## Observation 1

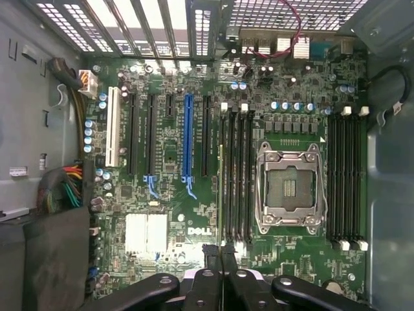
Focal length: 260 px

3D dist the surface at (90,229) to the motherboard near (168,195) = 4 in
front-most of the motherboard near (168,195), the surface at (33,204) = the surface at (33,204)
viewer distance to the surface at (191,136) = 11 in
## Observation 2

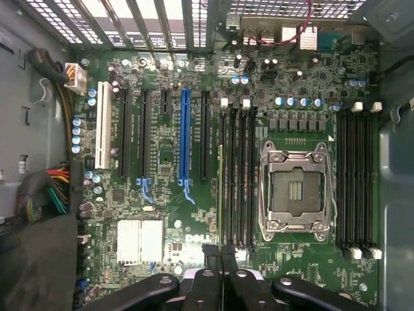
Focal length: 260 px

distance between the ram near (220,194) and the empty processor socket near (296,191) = 3 in
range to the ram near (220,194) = 10 in
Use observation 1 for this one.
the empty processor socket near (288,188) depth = 11 in
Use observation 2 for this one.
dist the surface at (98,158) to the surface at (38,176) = 2 in
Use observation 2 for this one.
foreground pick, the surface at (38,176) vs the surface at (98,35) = the surface at (38,176)
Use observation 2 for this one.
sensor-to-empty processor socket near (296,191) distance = 10 in
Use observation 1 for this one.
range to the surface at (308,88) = 12 in
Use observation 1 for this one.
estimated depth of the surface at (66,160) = 10 in
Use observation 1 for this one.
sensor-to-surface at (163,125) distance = 11 in
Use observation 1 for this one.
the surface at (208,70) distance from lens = 11 in
